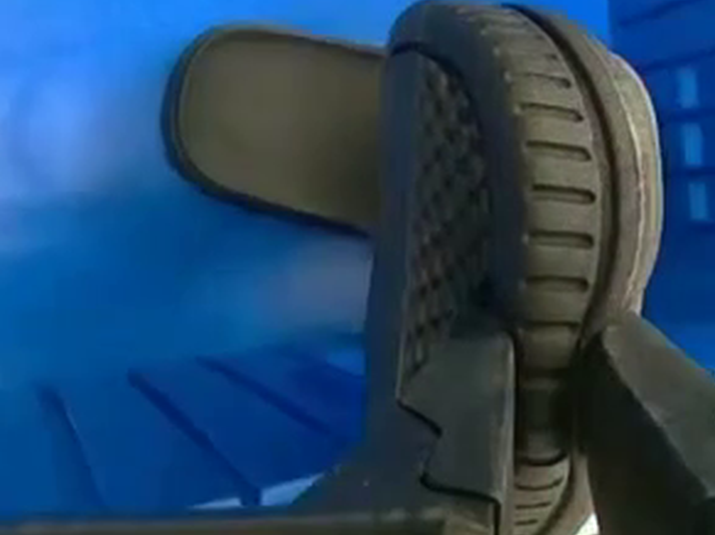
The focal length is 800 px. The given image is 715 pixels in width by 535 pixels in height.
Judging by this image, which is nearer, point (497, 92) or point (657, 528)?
point (657, 528)

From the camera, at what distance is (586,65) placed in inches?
4.04

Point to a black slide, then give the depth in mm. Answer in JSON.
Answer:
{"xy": [502, 163], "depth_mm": 100}

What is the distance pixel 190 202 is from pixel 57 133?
6.0cm

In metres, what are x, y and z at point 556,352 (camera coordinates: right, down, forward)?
(0.024, 0.010, 0.094)

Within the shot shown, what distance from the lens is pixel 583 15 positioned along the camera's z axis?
0.458 metres

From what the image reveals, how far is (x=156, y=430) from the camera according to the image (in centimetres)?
26.5

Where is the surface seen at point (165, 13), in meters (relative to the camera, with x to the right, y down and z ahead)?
(-0.085, -0.115, 0.370)

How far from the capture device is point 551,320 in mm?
94

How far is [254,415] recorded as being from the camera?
0.883 feet

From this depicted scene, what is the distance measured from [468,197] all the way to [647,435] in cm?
4.6

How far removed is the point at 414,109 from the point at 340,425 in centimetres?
14.0

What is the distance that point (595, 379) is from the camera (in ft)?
0.287

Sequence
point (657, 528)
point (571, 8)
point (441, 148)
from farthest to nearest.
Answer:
point (571, 8) > point (441, 148) > point (657, 528)

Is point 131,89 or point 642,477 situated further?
point 131,89

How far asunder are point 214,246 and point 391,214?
0.258 meters

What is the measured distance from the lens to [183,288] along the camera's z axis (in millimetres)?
375

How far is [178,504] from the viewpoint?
0.656 ft
